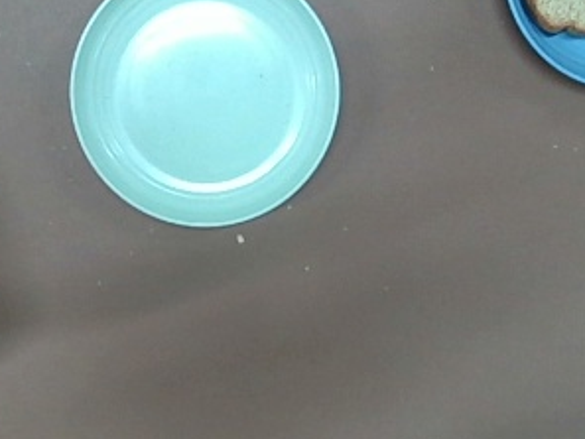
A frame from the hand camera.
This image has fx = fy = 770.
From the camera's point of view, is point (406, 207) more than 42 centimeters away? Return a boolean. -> True
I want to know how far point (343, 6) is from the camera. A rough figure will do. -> 58 centimeters
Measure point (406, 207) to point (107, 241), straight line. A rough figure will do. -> 24 centimeters
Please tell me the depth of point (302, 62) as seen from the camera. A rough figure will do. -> 57 centimeters
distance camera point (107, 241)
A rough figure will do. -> 59 centimeters
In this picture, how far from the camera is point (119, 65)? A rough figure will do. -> 56 centimeters
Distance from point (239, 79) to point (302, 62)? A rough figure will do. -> 5 centimeters
